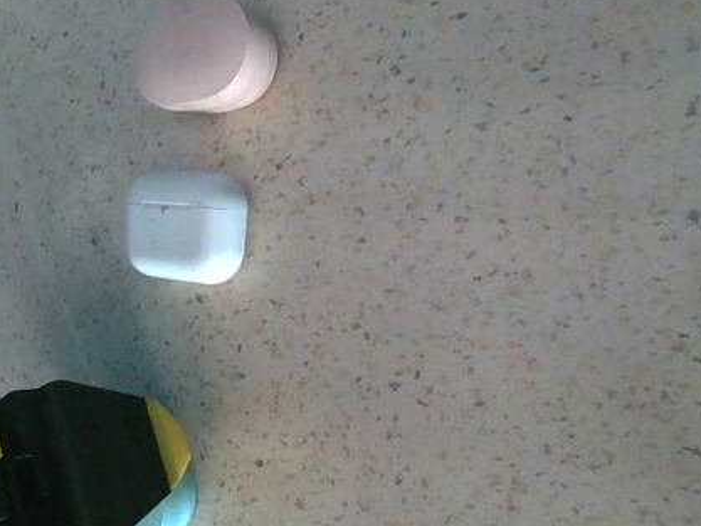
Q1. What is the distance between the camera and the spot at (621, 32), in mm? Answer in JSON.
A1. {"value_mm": 206}

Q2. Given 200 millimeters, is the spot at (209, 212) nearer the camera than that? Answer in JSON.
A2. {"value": false}

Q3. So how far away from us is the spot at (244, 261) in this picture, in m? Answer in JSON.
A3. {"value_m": 0.272}

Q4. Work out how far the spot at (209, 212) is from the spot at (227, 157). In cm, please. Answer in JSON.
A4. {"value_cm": 3.4}

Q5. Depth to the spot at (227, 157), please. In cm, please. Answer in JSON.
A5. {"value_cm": 27.8}

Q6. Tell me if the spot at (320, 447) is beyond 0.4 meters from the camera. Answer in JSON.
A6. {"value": false}

